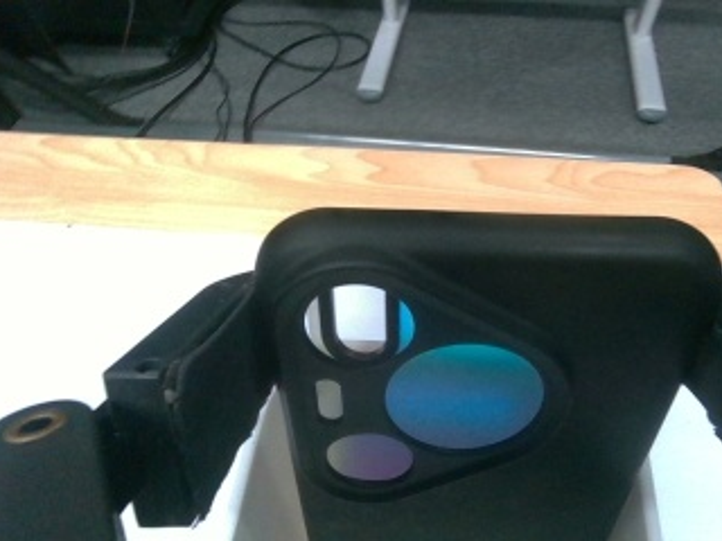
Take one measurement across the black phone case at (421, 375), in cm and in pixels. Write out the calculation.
Actual size ≈ 7.1 cm
Endpoints: (280, 375), (682, 375)
Size in the image = 682 − 280 = 402 px
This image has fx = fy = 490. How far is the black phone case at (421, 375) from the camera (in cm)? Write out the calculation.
Depth = focal length × actual size ÷ size in the image = 490 × 7.1 ÷ 402 = 8.7 cm
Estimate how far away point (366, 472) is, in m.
0.097
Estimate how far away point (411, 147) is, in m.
1.246
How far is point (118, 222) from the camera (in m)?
0.309
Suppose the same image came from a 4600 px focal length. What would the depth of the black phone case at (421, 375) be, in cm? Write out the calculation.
Depth = focal length × actual size ÷ size in the image = 4600 × 7.1 ÷ 402 = 81.2 cm
